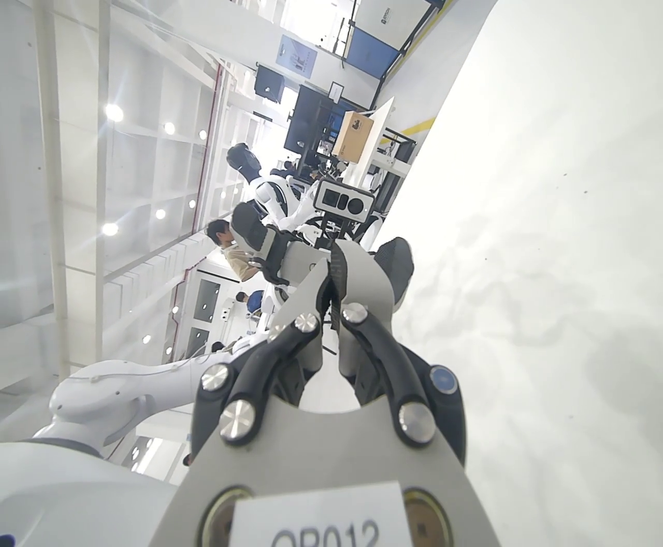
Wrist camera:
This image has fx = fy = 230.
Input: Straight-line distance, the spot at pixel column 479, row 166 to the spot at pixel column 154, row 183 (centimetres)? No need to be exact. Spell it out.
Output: five hundred seventeen centimetres
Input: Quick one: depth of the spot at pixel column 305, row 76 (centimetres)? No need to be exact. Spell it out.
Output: three hundred sixty-one centimetres
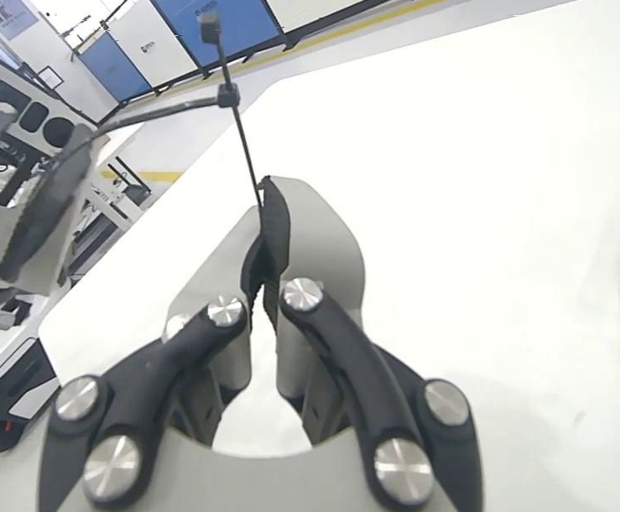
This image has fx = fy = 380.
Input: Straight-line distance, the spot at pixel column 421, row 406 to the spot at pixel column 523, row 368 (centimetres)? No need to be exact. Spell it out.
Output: sixteen centimetres
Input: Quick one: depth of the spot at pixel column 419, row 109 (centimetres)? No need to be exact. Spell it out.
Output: thirty-eight centimetres
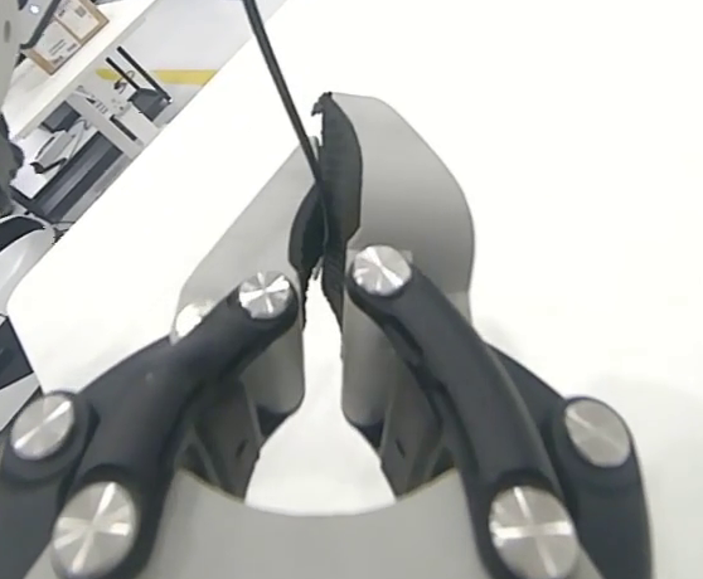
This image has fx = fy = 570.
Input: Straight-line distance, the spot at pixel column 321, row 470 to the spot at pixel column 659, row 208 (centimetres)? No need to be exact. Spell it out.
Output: eighteen centimetres
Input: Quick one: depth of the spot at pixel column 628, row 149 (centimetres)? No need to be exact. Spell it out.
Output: twenty-five centimetres
